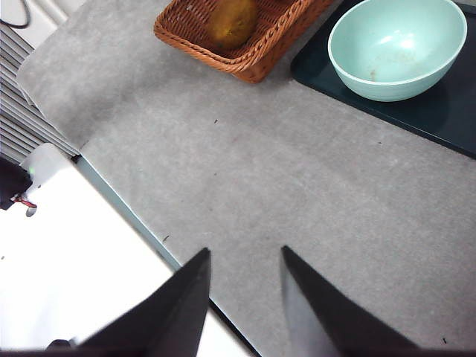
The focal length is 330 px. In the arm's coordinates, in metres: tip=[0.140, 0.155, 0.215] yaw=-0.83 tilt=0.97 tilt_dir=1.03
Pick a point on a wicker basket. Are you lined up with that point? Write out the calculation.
Wicker basket: at (261, 56)
Where the gripper would land, going straight down: (332, 326)
Offset right in the image ≈ -0.033 m
Offset up in the image ≈ 0.266 m
Image right, in the arm's axes = (cos(yaw), sin(yaw)) = (cos(-0.83), sin(-0.83)) = (0.675, -0.738)
Image up, in the arm's axes = (-sin(yaw), cos(yaw)) = (0.738, 0.675)
Move = offset right * image right + offset up * image up = -0.033 * (0.675, -0.738) + 0.266 * (0.738, 0.675) = (0.174, 0.204) m
Target = tip + move = (0.140, 0.155) + (0.174, 0.204) = (0.314, 0.359) m
Distance to move = sqrt(0.174^2 + 0.204^2) = 0.268 m
Lined up (within 0.02 m)? 0.268 >= 0.02, so no
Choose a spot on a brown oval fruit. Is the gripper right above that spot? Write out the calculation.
Brown oval fruit: at (232, 21)
Where the gripper would land, going straight down: (332, 326)
Offset right in the image ≈ -0.070 m
Offset up in the image ≈ 0.343 m
Image right, in the arm's axes = (cos(yaw), sin(yaw)) = (cos(-0.83), sin(-0.83)) = (0.675, -0.738)
Image up, in the arm's axes = (-sin(yaw), cos(yaw)) = (0.738, 0.675)
Move = offset right * image right + offset up * image up = -0.070 * (0.675, -0.738) + 0.343 * (0.738, 0.675) = (0.206, 0.283) m
Target = tip + move = (0.140, 0.155) + (0.206, 0.283) = (0.346, 0.438) m
Distance to move = sqrt(0.206^2 + 0.283^2) = 0.350 m
Lined up (within 0.02 m)? 0.350 >= 0.02, so no
